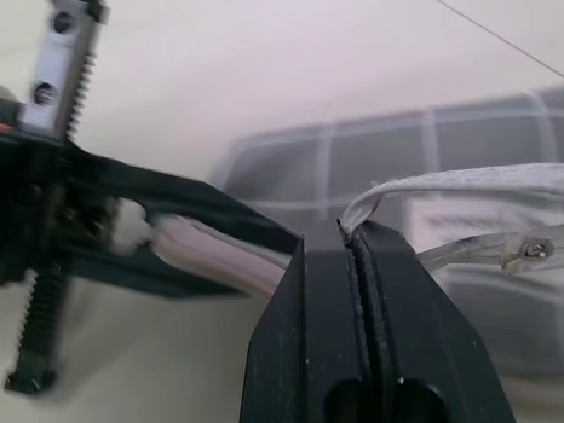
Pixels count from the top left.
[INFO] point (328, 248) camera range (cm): 7.8
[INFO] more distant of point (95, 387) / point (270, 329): point (95, 387)
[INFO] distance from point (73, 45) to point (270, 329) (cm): 10.6
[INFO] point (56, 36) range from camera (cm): 13.1
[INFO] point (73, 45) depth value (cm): 13.1
